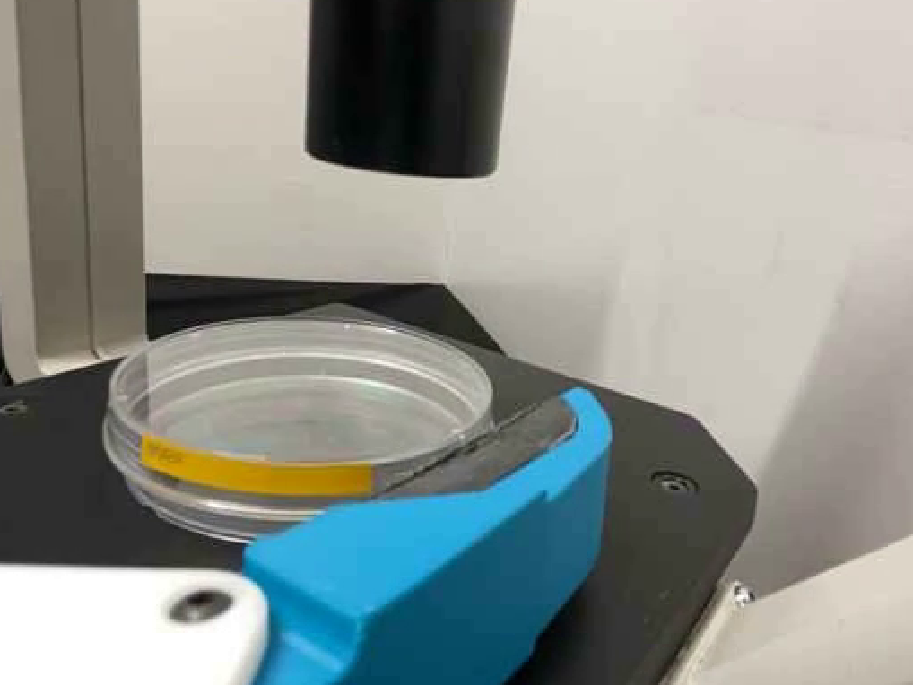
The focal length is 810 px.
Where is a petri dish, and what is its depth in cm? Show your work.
Position in the image: (287, 415)
Opposite edges: (116, 469), (463, 350)
Size in the image = √((463 − 116)² + (469 − 350)²) = 367 px
Physical size ≈ 9.6 cm
Distance from the camera = focal length × physical size / size in the image = 810 × 9.6 / 367 = 21.2 cm
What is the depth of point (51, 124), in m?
0.243
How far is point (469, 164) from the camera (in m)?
0.174
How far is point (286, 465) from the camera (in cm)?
15.9
